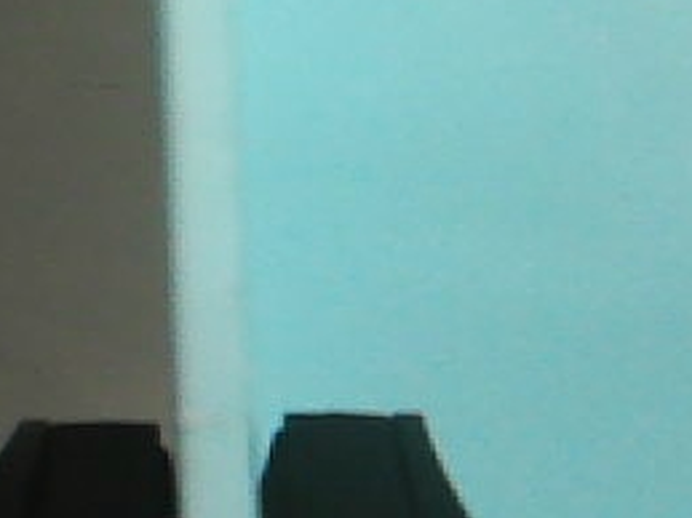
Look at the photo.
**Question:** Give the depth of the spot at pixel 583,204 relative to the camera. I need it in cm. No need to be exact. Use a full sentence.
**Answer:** The range from the camera to the spot at pixel 583,204 is 20 cm.

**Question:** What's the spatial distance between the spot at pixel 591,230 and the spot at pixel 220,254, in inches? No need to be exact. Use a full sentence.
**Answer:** Taking depth into account, the spot at pixel 591,230 and the spot at pixel 220,254 are 4 in apart.

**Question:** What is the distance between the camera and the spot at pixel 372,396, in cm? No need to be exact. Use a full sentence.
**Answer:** Seen from the camera, the spot at pixel 372,396 lies at a depth of 21 cm.

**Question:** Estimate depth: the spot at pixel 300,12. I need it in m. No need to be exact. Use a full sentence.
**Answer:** From the lens, the spot at pixel 300,12 is about 0.20 m away.

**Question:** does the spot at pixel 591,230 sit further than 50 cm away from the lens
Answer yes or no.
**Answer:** No.

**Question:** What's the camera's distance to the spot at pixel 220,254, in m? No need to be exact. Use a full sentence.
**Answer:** The distance between the lens and the spot at pixel 220,254 is 0.11 m.

